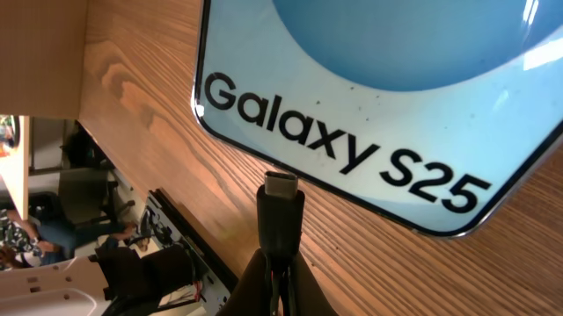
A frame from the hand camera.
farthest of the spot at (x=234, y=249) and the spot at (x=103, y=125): spot at (x=103, y=125)
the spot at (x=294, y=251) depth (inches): 3
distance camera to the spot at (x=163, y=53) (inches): 18
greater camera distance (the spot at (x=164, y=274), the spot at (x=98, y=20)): spot at (x=98, y=20)
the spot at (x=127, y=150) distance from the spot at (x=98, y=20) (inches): 11
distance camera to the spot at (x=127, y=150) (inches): 22
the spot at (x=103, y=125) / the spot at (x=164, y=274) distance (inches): 16
